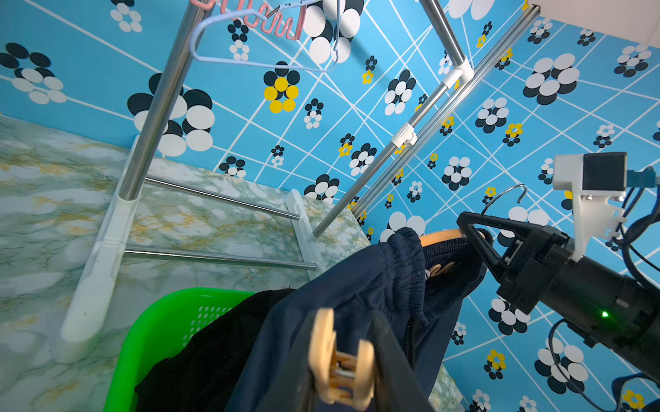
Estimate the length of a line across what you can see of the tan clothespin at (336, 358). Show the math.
True size ≈ 1.9 cm
Endpoints: (308, 358), (374, 360)
Size in pixels = sqrt((374 - 308)^2 + (360 - 358)^2) = 66 px
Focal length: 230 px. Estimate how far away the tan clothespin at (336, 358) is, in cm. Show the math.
Distance = focal length * true size / size in pixels = 230 * 1.9 / 66 = 6.6 cm
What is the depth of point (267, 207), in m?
0.65
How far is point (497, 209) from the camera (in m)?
0.74
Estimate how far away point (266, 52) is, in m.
0.51
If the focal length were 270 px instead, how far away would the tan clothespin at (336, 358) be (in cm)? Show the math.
Distance = focal length * true size / size in pixels = 270 * 1.9 / 66 = 7.8 cm
